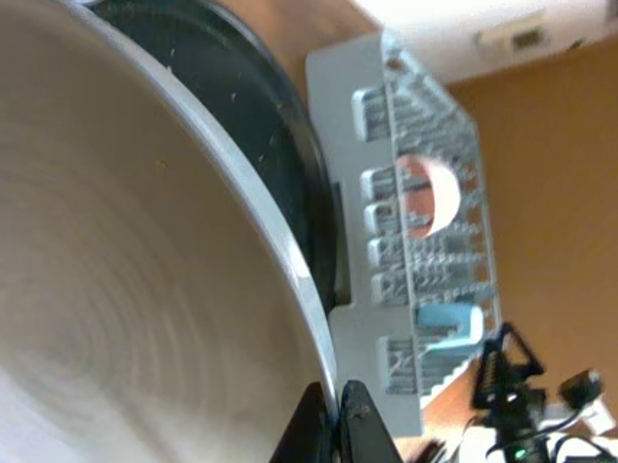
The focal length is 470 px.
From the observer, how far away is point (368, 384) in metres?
0.496

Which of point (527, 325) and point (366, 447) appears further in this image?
point (527, 325)

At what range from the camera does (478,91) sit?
40.03 inches

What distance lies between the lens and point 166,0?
0.373 m

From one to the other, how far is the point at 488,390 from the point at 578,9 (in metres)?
0.677

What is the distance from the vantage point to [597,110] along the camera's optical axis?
34.28 inches

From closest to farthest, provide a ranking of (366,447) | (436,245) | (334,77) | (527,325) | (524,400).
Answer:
(366,447) < (524,400) < (334,77) < (436,245) < (527,325)

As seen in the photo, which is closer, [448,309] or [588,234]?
[448,309]

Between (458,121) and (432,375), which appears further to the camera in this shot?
(458,121)

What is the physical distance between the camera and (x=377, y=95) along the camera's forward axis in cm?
53.6

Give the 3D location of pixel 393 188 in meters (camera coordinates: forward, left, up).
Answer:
(0.523, -0.096, 0.049)

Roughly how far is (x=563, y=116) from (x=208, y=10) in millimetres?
781

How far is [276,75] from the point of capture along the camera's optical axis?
48.3 cm

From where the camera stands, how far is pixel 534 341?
0.937 metres

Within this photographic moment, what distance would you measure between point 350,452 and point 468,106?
107.3cm

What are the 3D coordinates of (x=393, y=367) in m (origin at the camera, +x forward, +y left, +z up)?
(0.492, -0.091, -0.145)

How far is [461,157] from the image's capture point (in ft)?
3.063

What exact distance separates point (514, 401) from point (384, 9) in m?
0.635

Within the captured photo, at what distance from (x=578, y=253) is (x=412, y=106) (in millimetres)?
476

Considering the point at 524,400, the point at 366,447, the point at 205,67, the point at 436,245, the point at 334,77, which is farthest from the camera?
the point at 436,245

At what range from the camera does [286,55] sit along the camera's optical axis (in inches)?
21.49

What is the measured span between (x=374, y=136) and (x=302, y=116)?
0.280ft

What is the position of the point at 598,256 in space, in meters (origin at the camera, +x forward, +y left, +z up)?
(0.875, -0.567, -0.048)
